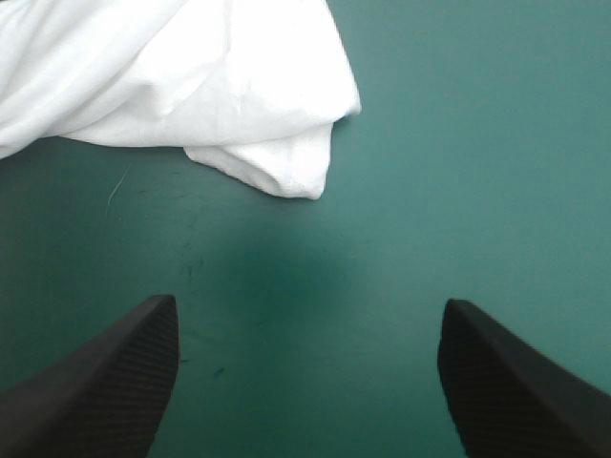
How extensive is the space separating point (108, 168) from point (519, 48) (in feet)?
0.764

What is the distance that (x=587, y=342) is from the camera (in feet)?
0.856

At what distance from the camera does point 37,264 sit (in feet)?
0.785

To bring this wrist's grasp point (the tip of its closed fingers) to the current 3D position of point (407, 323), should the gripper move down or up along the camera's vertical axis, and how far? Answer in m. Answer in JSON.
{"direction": "down", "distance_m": 0.031}

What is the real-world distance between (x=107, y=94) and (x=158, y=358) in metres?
0.169

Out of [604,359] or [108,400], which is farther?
[604,359]

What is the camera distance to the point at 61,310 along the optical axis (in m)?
0.239

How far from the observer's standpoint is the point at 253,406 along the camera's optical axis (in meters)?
0.245

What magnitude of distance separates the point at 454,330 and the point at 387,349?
0.149 metres

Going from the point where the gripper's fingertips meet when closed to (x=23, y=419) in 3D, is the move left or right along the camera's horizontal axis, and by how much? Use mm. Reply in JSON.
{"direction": "left", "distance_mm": 41}

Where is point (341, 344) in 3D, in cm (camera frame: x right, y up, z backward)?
(1.9, -7.4, -25.0)

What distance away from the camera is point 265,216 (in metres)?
0.250

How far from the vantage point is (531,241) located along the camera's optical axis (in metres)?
0.261

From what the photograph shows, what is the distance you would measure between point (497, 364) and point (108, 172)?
8.35 inches

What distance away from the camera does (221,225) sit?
0.814ft

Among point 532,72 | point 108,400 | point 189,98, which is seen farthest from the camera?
point 532,72

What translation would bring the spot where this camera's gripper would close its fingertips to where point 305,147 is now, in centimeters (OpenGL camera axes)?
(-0.1, 6.2, -11.5)

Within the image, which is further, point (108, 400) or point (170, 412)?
point (170, 412)

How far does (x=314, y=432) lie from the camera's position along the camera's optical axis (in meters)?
0.247

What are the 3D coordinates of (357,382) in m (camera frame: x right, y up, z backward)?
(0.028, -0.093, -0.250)

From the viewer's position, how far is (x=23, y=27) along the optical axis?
0.215 m

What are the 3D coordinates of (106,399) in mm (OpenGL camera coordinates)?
(-35, -34, -83)

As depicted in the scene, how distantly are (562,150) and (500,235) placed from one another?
0.196ft

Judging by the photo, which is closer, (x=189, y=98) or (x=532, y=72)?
(x=189, y=98)

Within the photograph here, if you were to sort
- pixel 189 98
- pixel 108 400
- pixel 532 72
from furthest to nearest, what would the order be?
pixel 532 72 → pixel 189 98 → pixel 108 400

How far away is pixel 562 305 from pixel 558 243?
34 millimetres

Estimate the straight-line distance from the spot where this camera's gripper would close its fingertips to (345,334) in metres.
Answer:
0.135
